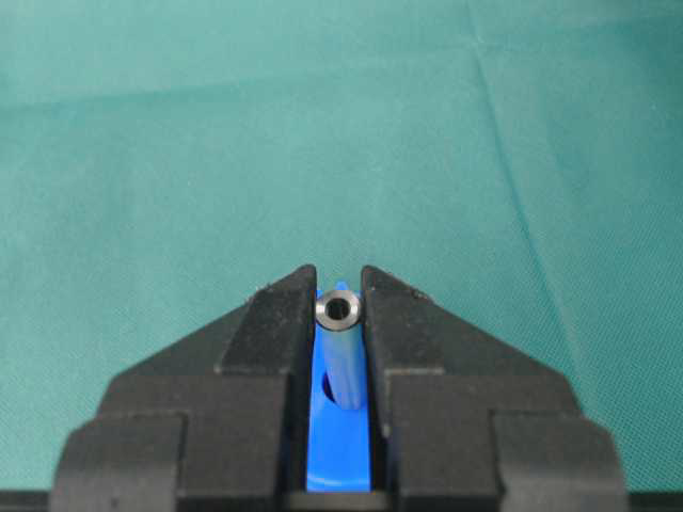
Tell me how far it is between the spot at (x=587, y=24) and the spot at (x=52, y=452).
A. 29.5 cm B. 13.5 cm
A
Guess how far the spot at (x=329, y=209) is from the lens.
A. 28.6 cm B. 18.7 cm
A
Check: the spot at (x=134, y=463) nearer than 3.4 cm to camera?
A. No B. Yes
A
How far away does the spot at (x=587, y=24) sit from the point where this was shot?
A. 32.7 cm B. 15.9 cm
A
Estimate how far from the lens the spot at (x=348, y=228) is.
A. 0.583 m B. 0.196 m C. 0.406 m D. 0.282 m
D
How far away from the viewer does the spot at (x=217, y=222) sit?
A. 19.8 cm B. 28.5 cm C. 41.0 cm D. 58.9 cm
B
